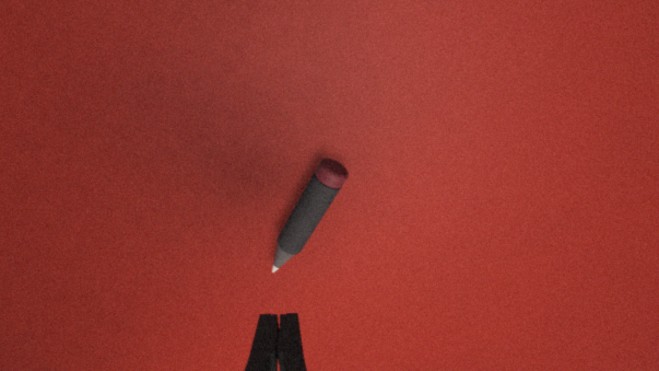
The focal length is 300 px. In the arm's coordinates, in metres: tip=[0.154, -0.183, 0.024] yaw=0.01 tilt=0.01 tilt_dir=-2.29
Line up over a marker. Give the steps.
Marker: at (309, 209)
Spot straight below the gripper: (286, 212)
Error right in the picture ≈ 0.014 m
Error up in the picture ≈ 0.015 m
Picture right, in the arm's axes = (cos(yaw), sin(yaw)) = (cos(0.01), sin(0.01)) = (1.000, 0.010)
Picture up, in the arm's axes = (-sin(yaw), cos(yaw)) = (-0.010, 1.000)
Move = error right × picture right + error up × picture up = 0.014 × (1.000, 0.010) + 0.015 × (-0.010, 1.000) = (0.014, 0.015) m
Target = tip + move = (0.154, -0.183) + (0.014, 0.015) = (0.168, -0.168) m
Length of the move = √(0.014² + 0.015²) = 0.021 m
Lined up to begin with (within 0.02 m)? 0.021 ≥ 0.02, so no
